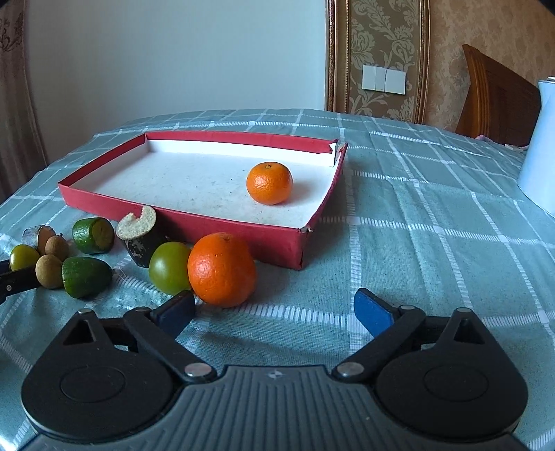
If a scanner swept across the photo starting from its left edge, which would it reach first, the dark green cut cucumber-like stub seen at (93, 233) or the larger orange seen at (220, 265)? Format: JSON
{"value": "the dark green cut cucumber-like stub"}
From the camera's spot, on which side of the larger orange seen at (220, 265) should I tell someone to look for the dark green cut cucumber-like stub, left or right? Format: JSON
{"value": "left"}
